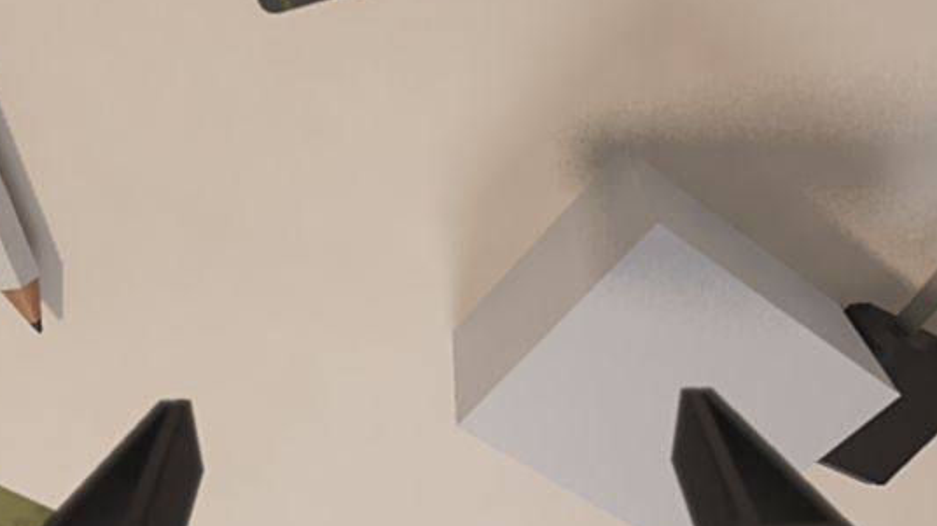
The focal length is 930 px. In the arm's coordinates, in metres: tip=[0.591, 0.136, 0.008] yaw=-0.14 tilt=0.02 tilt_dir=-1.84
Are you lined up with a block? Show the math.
Block: at (649, 331)
Spot straight below the gripper: (431, 136)
Offset right in the image ~ 0.042 m
Offset up in the image ~ -0.028 m
Image right, in the arm's axes = (cos(yaw), sin(yaw)) = (cos(-0.14), sin(-0.14)) = (0.990, -0.140)
Image up, in the arm's axes = (-sin(yaw), cos(yaw)) = (0.140, 0.990)
Move = offset right * image right + offset up * image up = 0.042 * (0.990, -0.140) + (-0.028) * (0.140, 0.990) = (0.038, -0.034) m
Target = tip + move = (0.591, 0.136) + (0.038, -0.034) = (0.629, 0.102) m
Length of the move = sqrt(0.038**2 + (-0.034)**2) = 0.051 m
Lined up (within 0.02 m)? 0.051 >= 0.02, so no
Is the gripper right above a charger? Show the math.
Charger: at (916, 376)
Spot straight below the gripper: (431, 136)
Offset right in the image ~ 0.106 m
Offset up in the image ~ -0.053 m
Image right, in the arm's axes = (cos(yaw), sin(yaw)) = (cos(-0.14), sin(-0.14)) = (0.990, -0.140)
Image up, in the arm's axes = (-sin(yaw), cos(yaw)) = (0.140, 0.990)
Move = offset right * image right + offset up * image up = 0.106 * (0.990, -0.140) + (-0.053) * (0.140, 0.990) = (0.098, -0.067) m
Target = tip + move = (0.591, 0.136) + (0.098, -0.067) = (0.689, 0.069) m
Length of the move = sqrt(0.098**2 + (-0.067)**2) = 0.119 m
Lined up (within 0.02 m)? 0.119 >= 0.02, so no
